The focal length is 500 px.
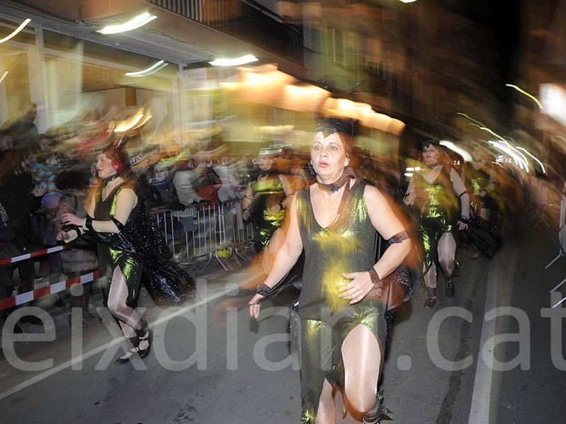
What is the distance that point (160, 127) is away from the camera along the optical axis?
14.6m

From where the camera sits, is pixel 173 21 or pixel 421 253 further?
pixel 173 21

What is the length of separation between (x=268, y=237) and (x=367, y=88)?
22.9 m

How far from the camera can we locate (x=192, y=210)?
892 cm

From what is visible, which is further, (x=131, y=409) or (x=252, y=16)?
(x=252, y=16)

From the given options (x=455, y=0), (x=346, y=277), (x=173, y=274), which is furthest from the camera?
(x=455, y=0)

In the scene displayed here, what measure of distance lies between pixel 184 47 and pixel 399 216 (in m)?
11.8

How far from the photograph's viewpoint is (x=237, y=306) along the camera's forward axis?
677cm

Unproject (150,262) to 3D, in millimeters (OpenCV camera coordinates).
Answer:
(-1294, 499, 4930)

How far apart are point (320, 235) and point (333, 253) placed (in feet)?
0.42

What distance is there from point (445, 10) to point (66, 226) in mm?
45320

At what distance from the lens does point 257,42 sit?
1683cm

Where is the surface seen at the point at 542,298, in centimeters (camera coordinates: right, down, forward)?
(370, 124, 713)

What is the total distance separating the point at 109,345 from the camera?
5505 millimetres

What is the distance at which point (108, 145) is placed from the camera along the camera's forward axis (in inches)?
182

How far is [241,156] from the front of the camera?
1201 centimetres

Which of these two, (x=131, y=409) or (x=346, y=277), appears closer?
(x=346, y=277)

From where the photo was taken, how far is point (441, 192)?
661 cm

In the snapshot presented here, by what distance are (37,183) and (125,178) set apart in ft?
10.0

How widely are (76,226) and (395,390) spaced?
10.3ft

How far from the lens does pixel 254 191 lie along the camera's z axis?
6.69 meters

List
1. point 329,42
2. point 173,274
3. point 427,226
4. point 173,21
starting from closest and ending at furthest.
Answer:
point 173,274
point 427,226
point 173,21
point 329,42

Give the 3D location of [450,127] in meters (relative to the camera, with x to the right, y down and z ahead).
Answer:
(17.72, -9.01, 52.99)
